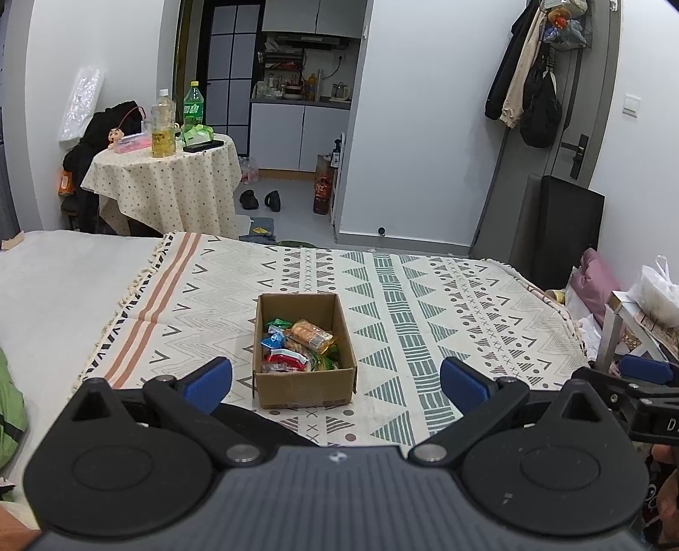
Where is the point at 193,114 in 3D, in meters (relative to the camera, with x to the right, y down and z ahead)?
(-0.552, -0.616, 1.014)

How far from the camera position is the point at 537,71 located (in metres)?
1.137

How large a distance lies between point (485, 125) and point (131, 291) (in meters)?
1.919

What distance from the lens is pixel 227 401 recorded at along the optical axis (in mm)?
489

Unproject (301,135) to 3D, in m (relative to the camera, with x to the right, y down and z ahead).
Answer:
(-0.346, -1.283, 2.718)

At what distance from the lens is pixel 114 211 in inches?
45.68

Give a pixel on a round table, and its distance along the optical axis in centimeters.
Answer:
[168,181], 89.0 centimeters

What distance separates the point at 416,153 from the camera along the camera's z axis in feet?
5.641

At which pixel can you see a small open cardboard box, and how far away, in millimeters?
(304, 389), 465 millimeters

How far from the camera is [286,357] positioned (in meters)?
0.524

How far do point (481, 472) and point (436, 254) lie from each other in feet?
6.986

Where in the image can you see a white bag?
[658, 293]

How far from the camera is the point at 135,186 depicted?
85.4 cm

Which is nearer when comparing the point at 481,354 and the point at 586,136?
the point at 481,354

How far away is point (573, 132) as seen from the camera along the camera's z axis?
3.510 ft

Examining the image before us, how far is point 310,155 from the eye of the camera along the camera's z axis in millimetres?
2830

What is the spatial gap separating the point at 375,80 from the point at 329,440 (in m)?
1.661

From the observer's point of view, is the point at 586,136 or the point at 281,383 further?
the point at 586,136

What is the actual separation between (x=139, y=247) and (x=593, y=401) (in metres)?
1.052

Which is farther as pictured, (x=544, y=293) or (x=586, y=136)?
(x=586, y=136)
